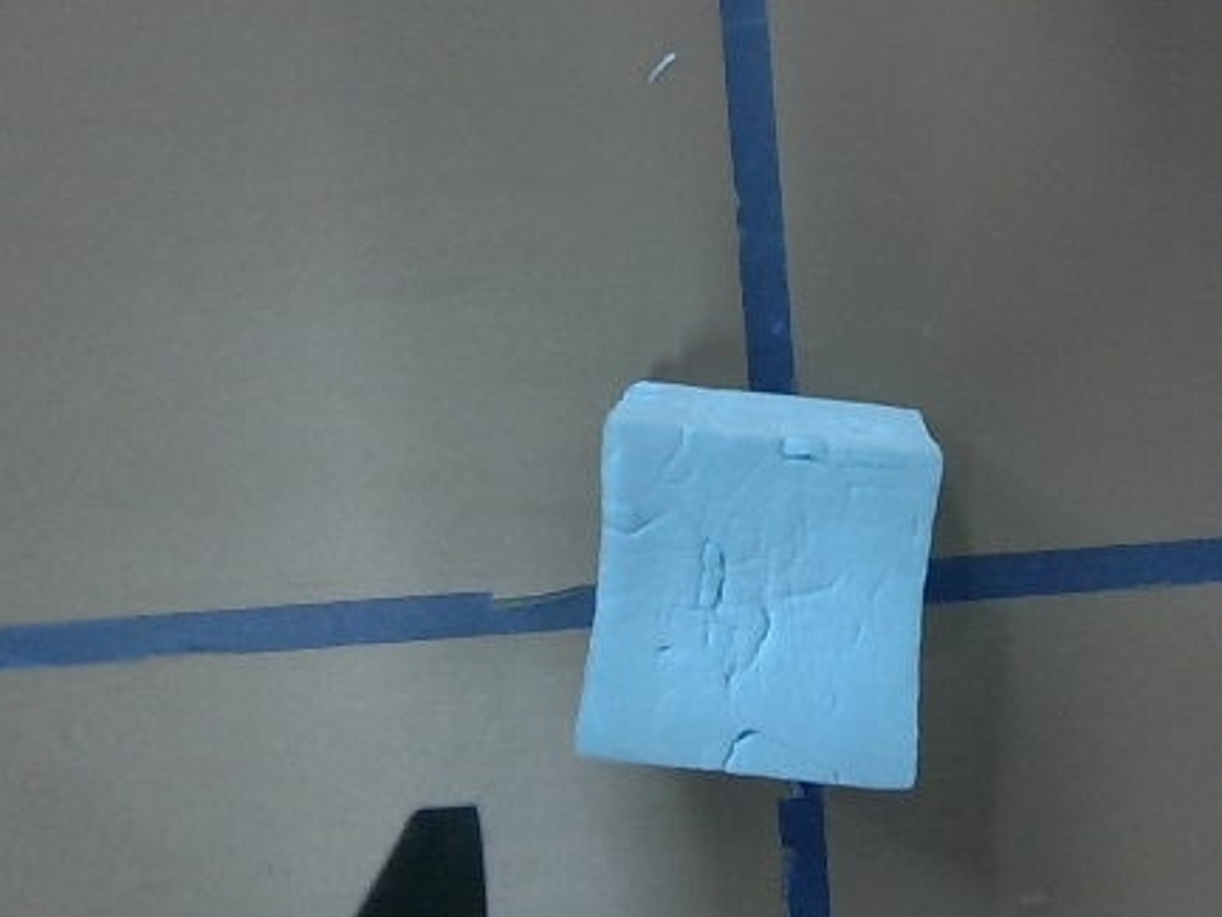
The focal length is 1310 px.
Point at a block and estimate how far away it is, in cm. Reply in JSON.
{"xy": [769, 523], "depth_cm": 21.9}
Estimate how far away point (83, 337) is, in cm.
27.9
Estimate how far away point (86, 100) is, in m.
0.274
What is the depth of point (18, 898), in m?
0.290
